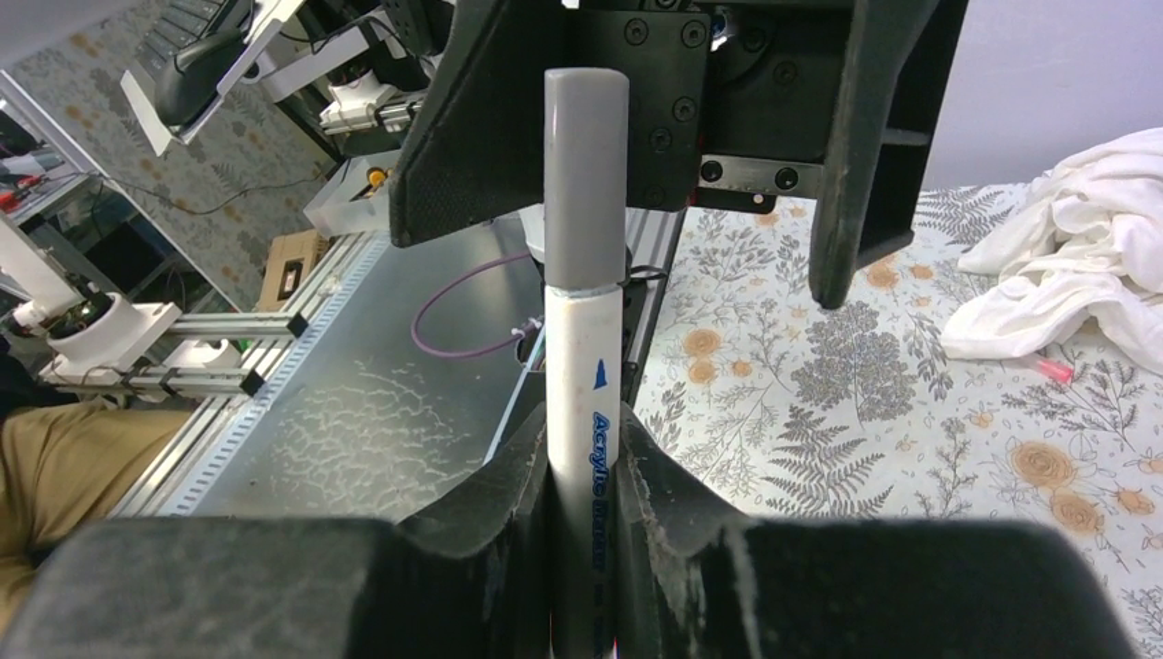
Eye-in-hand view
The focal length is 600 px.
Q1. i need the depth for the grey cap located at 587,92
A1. 8.1 cm

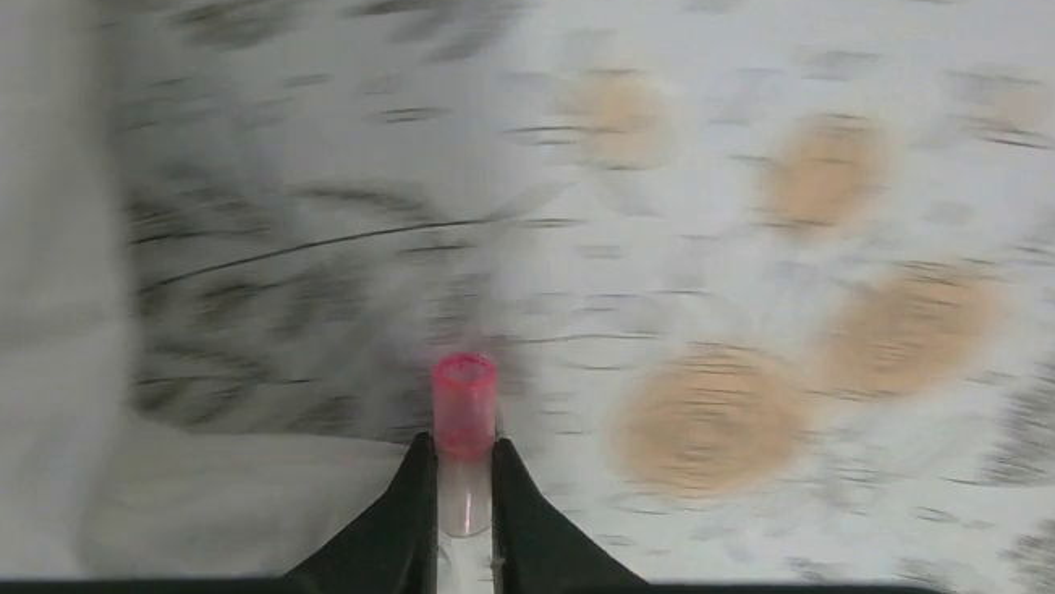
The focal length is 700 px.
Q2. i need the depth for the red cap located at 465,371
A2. 14.0 cm

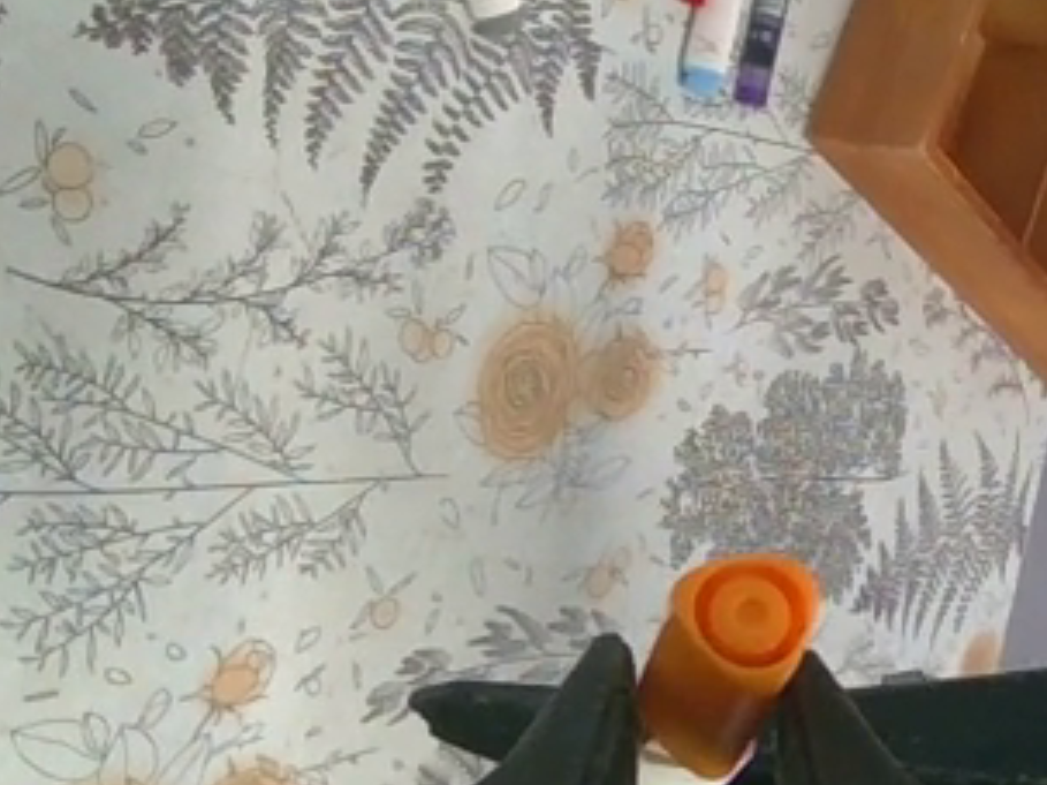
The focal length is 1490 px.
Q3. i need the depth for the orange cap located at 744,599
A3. 12.6 cm

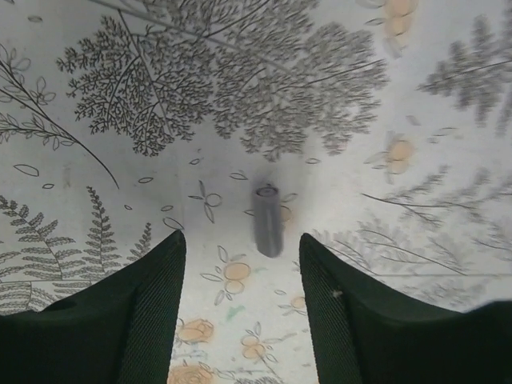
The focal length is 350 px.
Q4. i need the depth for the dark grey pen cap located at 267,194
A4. 15.2 cm

